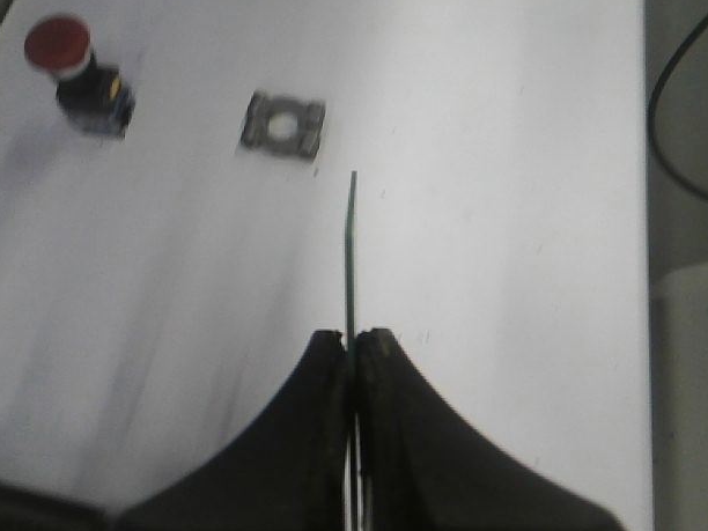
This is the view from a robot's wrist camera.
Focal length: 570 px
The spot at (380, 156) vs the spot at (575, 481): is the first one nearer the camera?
No.
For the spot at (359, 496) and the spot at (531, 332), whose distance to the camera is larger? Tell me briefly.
Looks like the spot at (531, 332).
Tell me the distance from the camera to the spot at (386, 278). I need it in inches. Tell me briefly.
Maybe 13.9 inches.
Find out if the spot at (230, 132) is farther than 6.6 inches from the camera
Yes.
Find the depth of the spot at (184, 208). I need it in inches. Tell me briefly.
The spot at (184, 208) sits about 14.8 inches away.
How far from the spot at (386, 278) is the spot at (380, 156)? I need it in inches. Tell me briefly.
About 3.5 inches.
